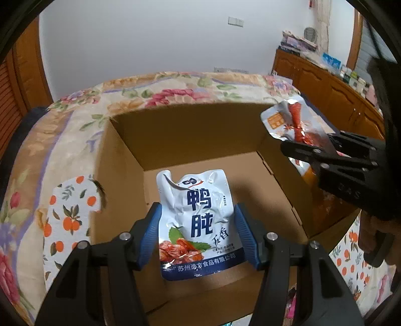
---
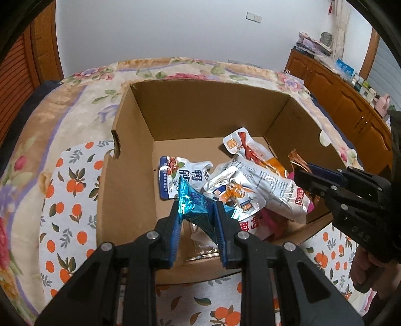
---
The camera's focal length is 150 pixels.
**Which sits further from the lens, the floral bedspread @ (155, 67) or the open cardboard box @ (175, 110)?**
the floral bedspread

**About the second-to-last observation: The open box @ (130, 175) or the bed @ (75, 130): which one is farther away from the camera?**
the bed

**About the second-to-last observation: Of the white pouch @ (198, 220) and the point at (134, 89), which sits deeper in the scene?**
the point at (134, 89)

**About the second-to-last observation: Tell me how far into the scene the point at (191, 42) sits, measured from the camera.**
1.115 m

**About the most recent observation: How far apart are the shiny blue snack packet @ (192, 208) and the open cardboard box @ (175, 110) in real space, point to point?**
0.190 m

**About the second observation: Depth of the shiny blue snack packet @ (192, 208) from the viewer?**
0.108 m

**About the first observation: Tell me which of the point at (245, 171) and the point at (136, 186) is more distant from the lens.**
the point at (245, 171)

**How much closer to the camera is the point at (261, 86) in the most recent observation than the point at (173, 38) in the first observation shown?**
0.420 m

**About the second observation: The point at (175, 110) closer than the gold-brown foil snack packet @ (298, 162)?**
no

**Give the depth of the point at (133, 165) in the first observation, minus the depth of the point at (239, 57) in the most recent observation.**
-1.085 m

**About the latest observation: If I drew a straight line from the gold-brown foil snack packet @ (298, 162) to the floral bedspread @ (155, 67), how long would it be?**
0.704 m

